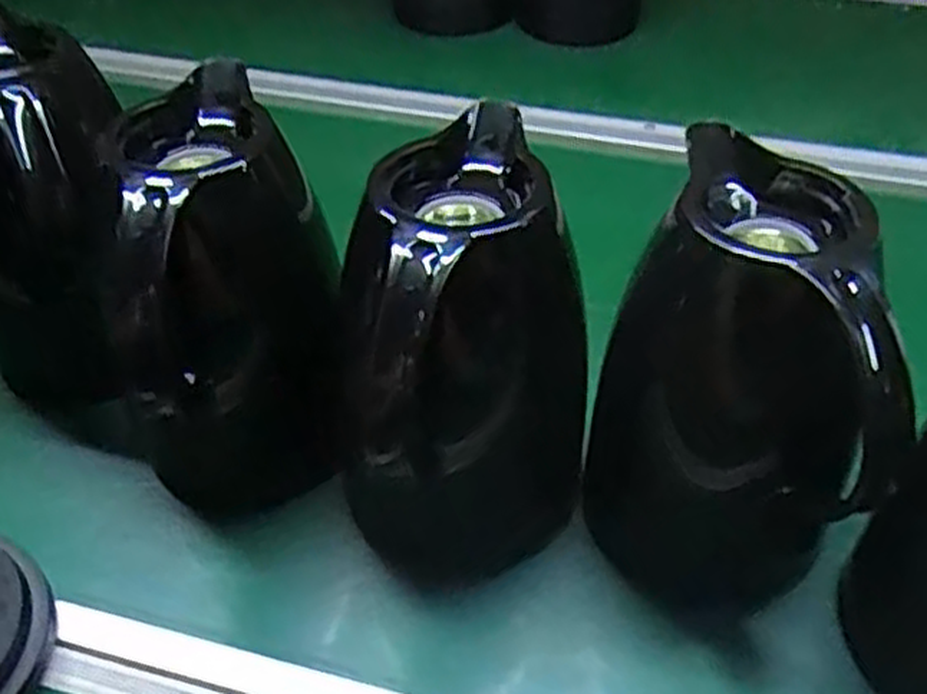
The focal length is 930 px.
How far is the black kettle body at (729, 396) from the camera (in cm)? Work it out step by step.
Endpoints: (735, 129), (738, 613)
True size ≈ 22.7 cm
Size in pixels = √((738 - 735)² + (613 - 129)²) = 484 px
Distance = focal length · true size / size in pixels = 930 · 22.7 / 484 = 43.6 cm
